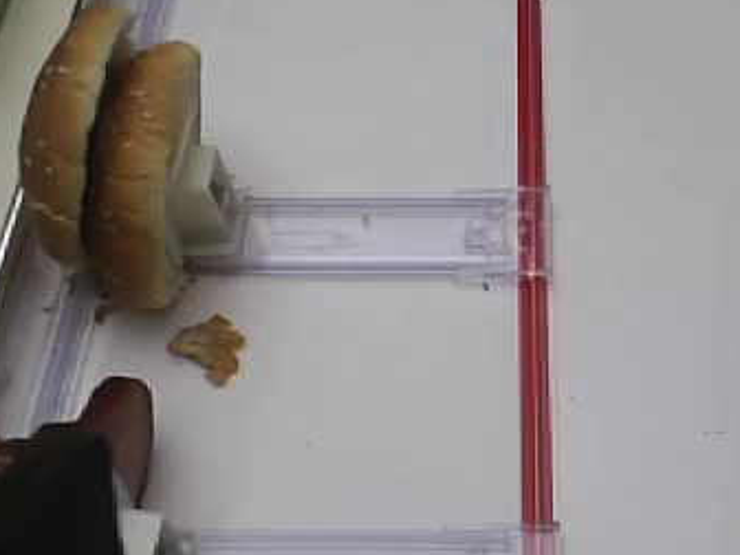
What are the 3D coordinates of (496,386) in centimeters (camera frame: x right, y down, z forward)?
(4.3, 3.7, 36.8)

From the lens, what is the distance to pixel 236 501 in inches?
14.01

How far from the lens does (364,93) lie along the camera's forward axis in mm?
445

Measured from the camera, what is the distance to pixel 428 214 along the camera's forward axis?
0.408m

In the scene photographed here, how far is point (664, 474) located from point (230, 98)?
0.231 metres

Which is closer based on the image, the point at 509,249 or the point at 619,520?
the point at 619,520

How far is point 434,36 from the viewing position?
45.9 cm

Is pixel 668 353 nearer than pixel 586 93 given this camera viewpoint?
Yes

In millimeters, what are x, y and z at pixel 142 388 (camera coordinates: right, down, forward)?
(-69, 33, 340)

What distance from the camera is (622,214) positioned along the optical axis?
400mm

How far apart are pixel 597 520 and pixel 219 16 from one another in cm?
27.2

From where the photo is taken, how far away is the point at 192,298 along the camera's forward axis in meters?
0.399

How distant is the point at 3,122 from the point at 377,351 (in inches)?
7.42

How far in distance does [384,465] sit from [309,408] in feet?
0.109

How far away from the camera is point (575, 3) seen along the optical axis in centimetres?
46.2

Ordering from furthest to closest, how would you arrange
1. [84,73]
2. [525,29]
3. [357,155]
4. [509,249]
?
[525,29] > [357,155] > [509,249] > [84,73]

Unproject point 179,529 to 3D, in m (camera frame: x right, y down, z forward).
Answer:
(-0.059, 0.079, 0.353)

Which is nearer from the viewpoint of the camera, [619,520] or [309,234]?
[619,520]

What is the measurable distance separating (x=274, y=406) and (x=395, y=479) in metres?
0.050

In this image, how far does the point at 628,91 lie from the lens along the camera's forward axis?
1.418 feet

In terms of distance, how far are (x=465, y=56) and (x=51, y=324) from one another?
195 millimetres

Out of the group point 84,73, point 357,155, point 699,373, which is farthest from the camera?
point 357,155

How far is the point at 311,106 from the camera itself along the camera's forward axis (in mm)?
443
